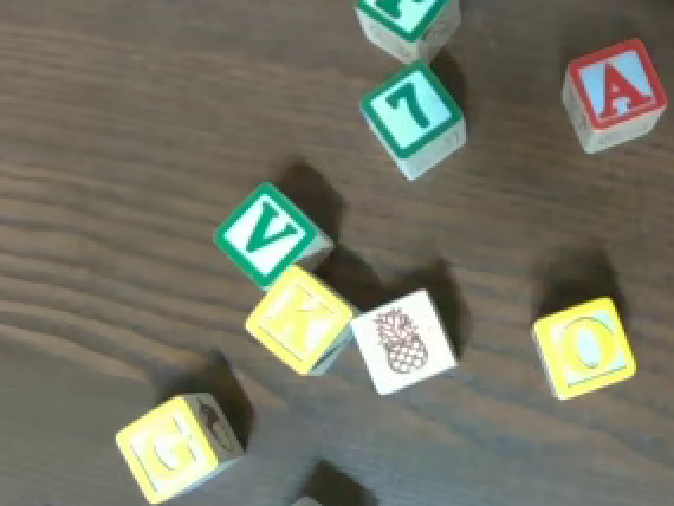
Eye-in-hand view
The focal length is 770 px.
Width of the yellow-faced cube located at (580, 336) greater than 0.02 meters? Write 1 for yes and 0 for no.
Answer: 1
